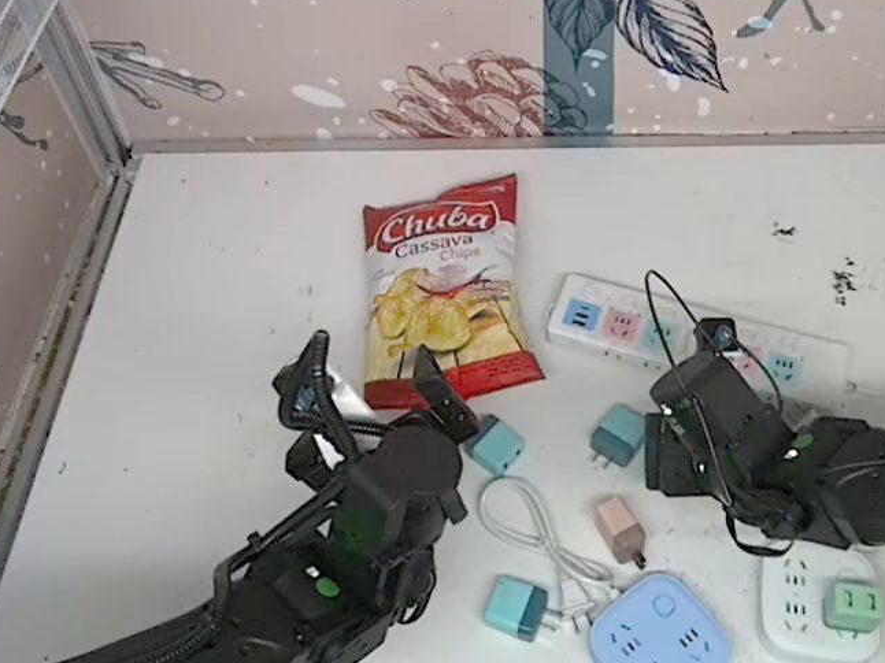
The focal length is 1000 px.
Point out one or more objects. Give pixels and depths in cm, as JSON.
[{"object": "blue square power socket", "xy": [659, 641], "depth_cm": 82.6}]
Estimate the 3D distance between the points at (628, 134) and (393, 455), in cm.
71.9
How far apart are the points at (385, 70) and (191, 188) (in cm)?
27.4
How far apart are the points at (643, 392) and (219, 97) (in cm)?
63.6
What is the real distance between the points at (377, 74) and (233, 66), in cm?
17.4
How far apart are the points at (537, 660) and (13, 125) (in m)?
0.77
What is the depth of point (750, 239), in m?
1.13
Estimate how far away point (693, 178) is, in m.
1.20
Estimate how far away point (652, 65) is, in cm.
120.6
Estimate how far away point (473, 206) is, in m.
1.11
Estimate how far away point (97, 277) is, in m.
1.12
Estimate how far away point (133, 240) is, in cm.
115.5
